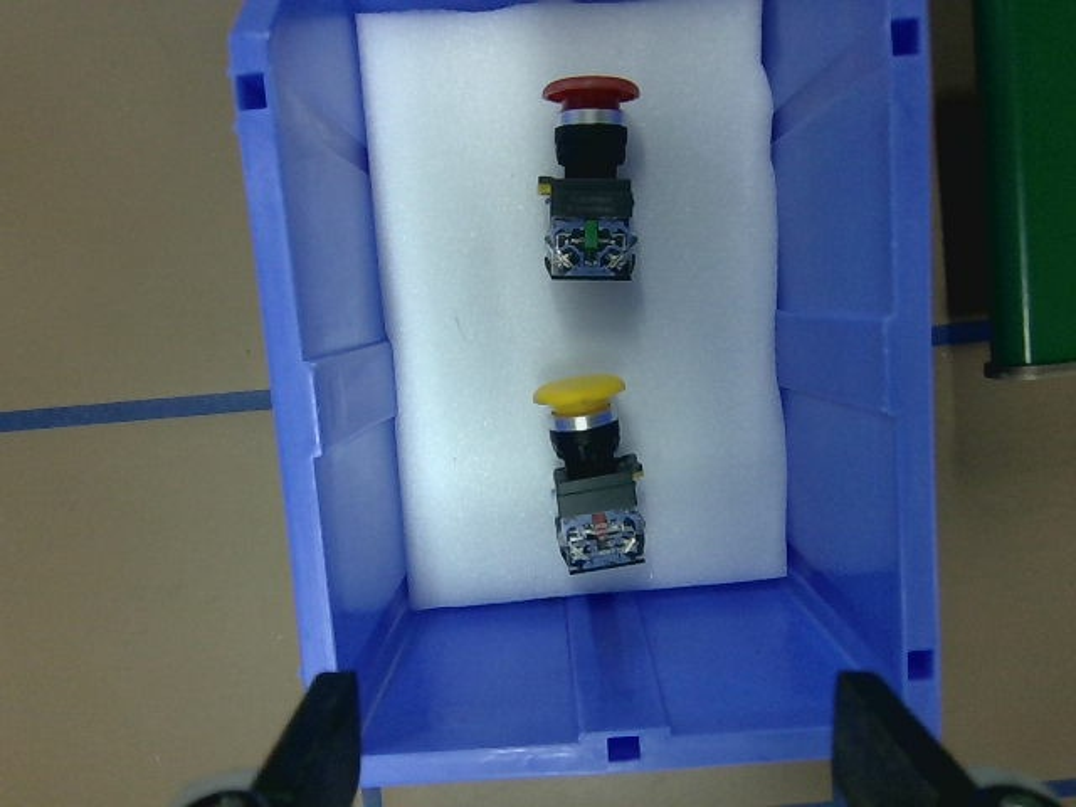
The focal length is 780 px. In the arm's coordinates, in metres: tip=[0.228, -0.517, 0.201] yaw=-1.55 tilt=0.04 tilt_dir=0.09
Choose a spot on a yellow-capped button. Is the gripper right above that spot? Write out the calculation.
Yellow-capped button: at (577, 395)
Spot straight below the gripper: (577, 516)
Offset right in the image ≈ 0.001 m
Offset up in the image ≈ 0.050 m
Image right, in the arm's axes = (cos(yaw), sin(yaw)) = (cos(-1.55), sin(-1.55)) = (0.021, -1.000)
Image up, in the arm's axes = (-sin(yaw), cos(yaw)) = (1.000, 0.021)
Move = offset right × image right + offset up × image up = 0.001 × (0.021, -1.000) + 0.050 × (1.000, 0.021) = (0.050, 0.000) m
Target = tip + move = (0.228, -0.517) + (0.050, 0.000) = (0.278, -0.517) m
Distance to move = √(0.050² + 0.000²) = 0.050 m
Lined up (within 0.02 m)? 0.050 ≥ 0.02, so no
